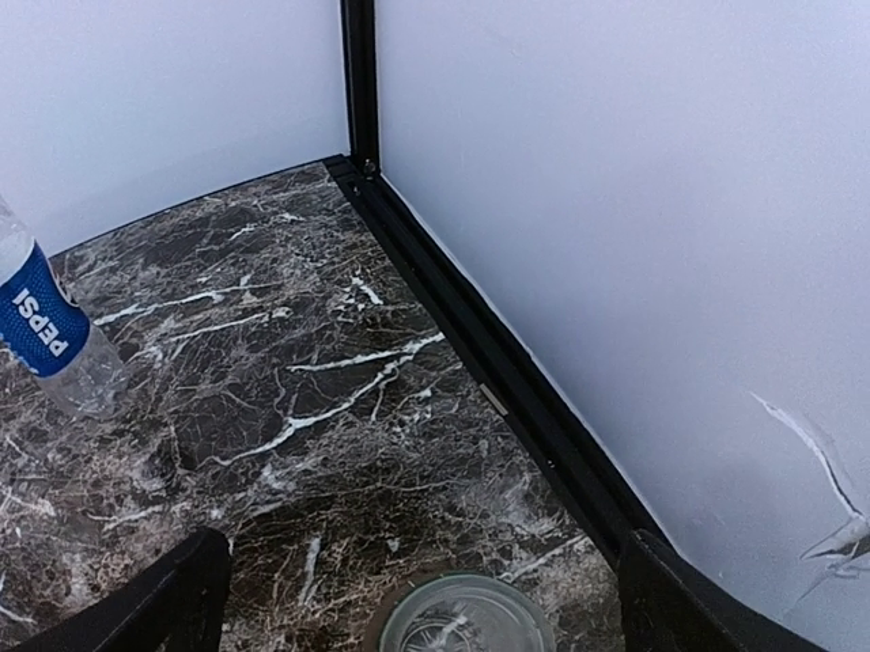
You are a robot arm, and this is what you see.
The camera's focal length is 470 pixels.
> my fingertips and the blue label: how far apart? Roughly is fine.
Distance is 266 millimeters.
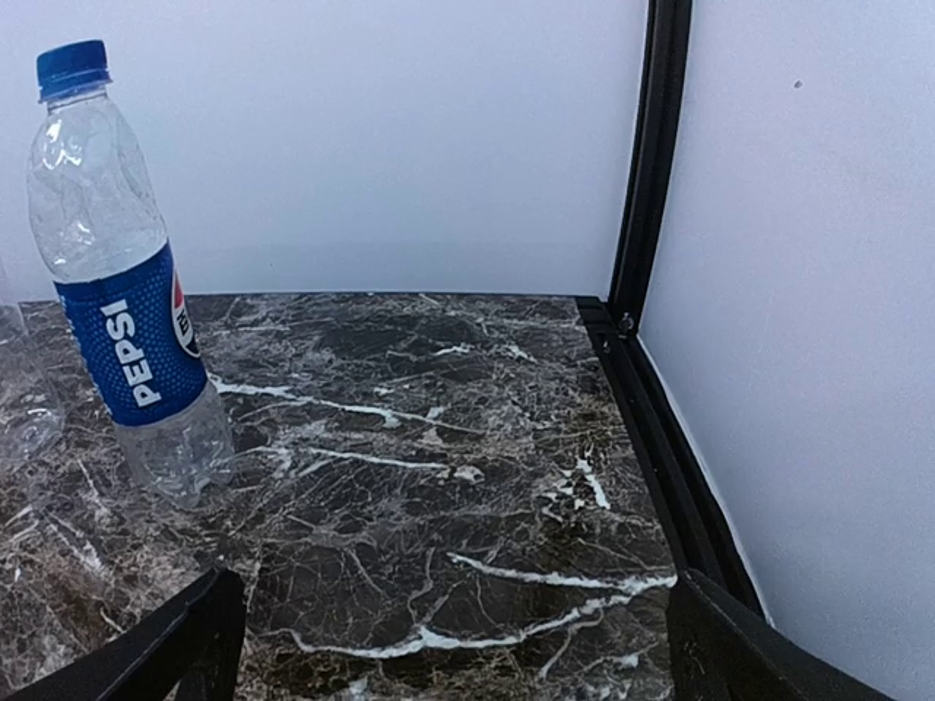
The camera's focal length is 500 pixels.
> my fingertips and the bottle at (98, 227): how far apart? Roughly is fine.
Distance is 182 millimeters.
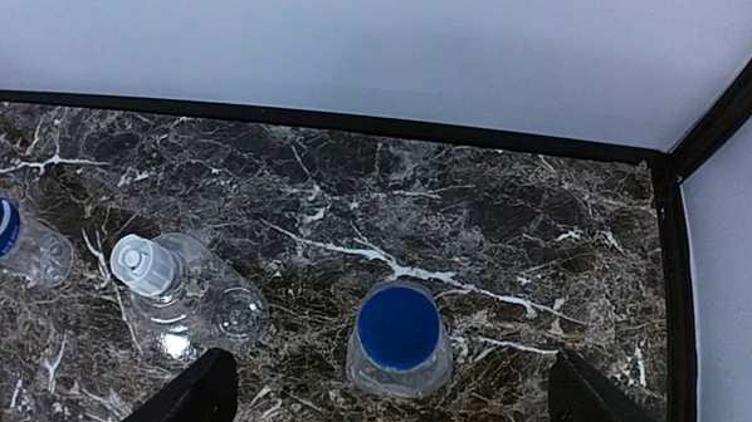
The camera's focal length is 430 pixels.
> my fingertips and the bottle at (398, 353): how far apart? Roughly is fine.
Distance is 59 millimeters.
